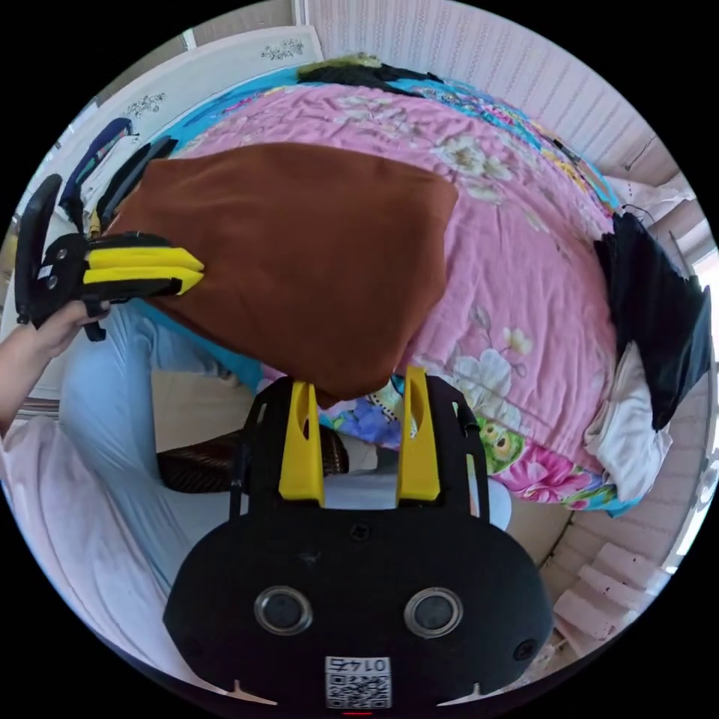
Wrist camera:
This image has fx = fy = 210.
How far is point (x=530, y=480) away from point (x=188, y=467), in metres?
0.585 metres
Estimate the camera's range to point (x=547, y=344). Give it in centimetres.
22.2 centimetres
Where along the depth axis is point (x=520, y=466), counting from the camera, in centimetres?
22.9 centimetres
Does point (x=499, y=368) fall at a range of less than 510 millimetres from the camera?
yes
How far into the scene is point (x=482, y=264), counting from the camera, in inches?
9.3 inches
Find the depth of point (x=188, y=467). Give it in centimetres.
27.7 centimetres
